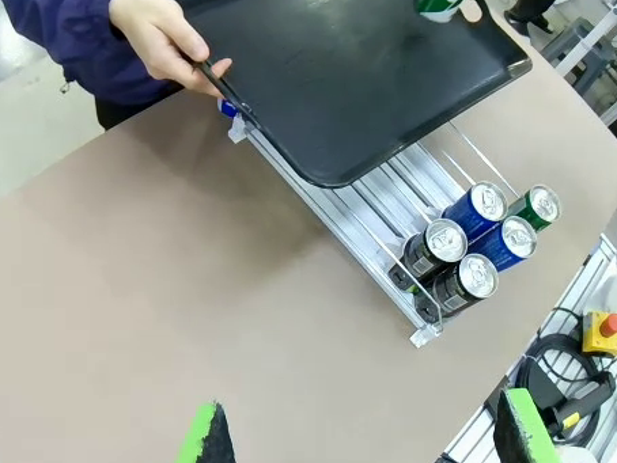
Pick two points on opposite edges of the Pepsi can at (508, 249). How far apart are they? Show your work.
Real size ≈ 4.6 cm
Edges: (493, 229), (517, 261)
Size in pixels = sqrt((517 - 493)^2 + (261 - 229)^2) = 40 px
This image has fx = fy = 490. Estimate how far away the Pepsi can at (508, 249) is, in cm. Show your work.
Depth = focal length * real size / size in pixels = 490 * 4.6 / 40 = 56.4 cm
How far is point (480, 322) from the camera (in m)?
0.66
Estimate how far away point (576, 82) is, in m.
2.14
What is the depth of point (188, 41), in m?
0.41
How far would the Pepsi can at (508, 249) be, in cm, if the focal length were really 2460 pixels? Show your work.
Depth = focal length * real size / size in pixels = 2460 * 4.6 / 40 = 282.9 cm
